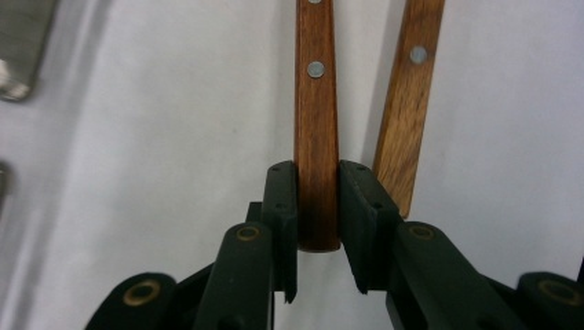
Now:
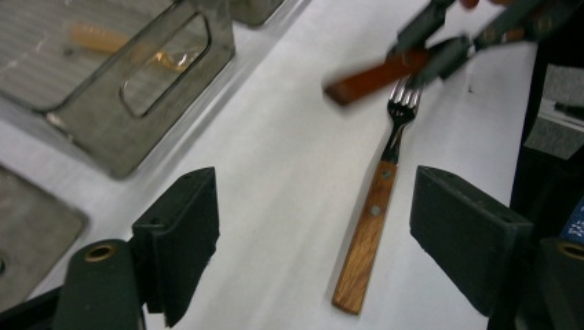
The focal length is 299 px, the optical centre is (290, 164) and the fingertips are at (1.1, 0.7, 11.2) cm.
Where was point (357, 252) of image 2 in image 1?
[395, 131]
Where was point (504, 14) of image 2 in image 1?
out of view
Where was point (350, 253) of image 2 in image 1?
[384, 134]
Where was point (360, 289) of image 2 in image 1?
[406, 184]
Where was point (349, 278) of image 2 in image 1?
[387, 172]
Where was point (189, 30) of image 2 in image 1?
out of view
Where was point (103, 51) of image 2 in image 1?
out of view
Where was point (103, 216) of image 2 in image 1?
[27, 157]
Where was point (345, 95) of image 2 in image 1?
out of view
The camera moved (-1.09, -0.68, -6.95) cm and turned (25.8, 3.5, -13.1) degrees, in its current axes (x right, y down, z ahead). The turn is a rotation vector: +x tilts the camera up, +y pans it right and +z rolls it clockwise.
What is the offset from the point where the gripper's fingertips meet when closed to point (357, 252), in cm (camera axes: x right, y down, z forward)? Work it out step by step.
In image 1: (395, 131)
Lens distortion: small
Corrected for the turn = (395, 131) rotated by (-25.8, -3.5, 13.1) degrees = (370, 293)
Parallax in y = 293 - 252 = 41 px
Pixels from centre = 293 - 164 = 129 px
Depth = (focal length * move down - pixels from centre * move ahead) / parallax = (299 * (-0.68) - 129 * (-6.95)) / 41 = (-203.32 - (-896.55)) / 41 = 693.23 / 41 = 16.9 cm
Right of the camera = (x - centre x) * depth / focal length = (357 - 290) * 16.9 / 299 = 3.8 cm
Down from the camera = (y - centre y) * depth / focal length = (252 - 164) * 16.9 / 299 = 5.0 cm
Offset = (right, down, depth) - fingertips = (3.8, 5.0, 16.9) - (1.1, 0.7, 11.2) = (2.7, 4.3, 5.7) cm
Between the fingers? no
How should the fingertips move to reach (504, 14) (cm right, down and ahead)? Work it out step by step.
In image 1: out of view, so can't triangulate
Depth ~ 15.2 cm
Right of the camera = (x - centre x) * depth / focal length = (504 - 290) * 15.2 / 299 = 10.9 cm
Down from the camera = (y - centre y) * depth / focal length = (14 - 164) * 15.2 / 299 = -7.6 cm
Offset = (right, down, depth) - fingertips = (10.9, -7.6, 15.2) - (1.1, 0.7, 11.2) = (9.8, -8.3, 4.0) cm
Between the fingers? no
